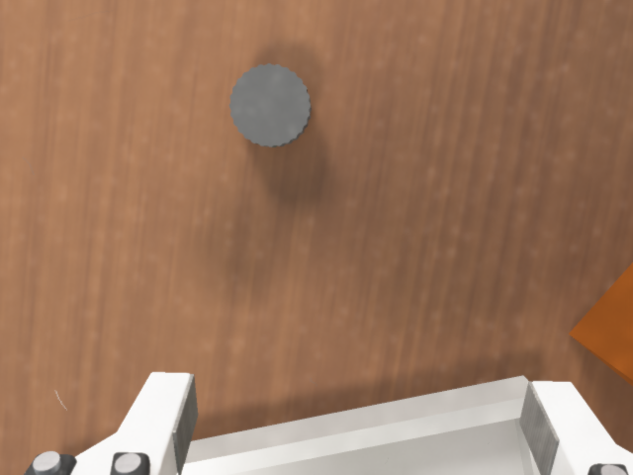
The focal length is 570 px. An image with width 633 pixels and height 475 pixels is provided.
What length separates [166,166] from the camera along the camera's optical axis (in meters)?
0.163

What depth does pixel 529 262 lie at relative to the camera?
166 mm

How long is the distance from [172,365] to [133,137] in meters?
0.068

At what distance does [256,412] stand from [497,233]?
0.089 metres

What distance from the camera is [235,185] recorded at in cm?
16.3

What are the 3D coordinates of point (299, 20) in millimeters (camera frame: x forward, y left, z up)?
(157, 5, 59)

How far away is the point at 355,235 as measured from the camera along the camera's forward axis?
0.165 meters

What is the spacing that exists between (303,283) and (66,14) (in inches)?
3.89

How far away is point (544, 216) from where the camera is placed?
6.45 inches

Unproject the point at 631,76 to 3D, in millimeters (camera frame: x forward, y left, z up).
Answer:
(158, -87, 44)

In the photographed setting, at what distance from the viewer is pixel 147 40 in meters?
0.158

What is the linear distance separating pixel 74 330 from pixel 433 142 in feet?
0.386

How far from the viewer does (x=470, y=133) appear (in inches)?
6.33

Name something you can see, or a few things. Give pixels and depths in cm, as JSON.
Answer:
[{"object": "cap", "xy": [270, 105], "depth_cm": 14.8}]

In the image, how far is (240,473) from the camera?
172 millimetres
